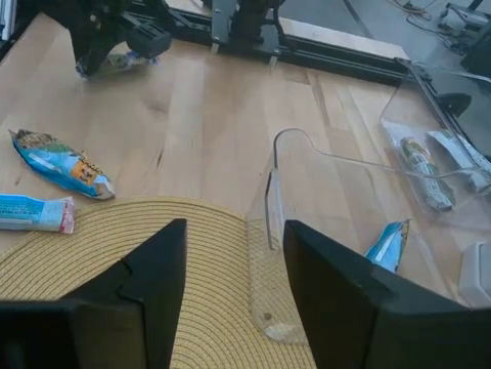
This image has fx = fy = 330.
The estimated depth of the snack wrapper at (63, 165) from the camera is 33.2 cm.
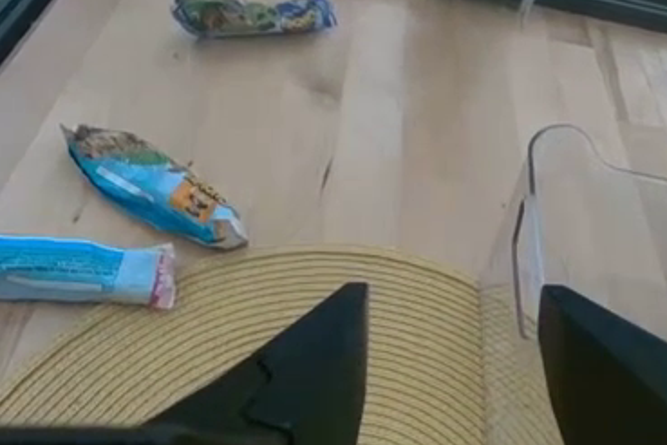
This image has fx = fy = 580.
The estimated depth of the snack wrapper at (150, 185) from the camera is 33.5 cm.
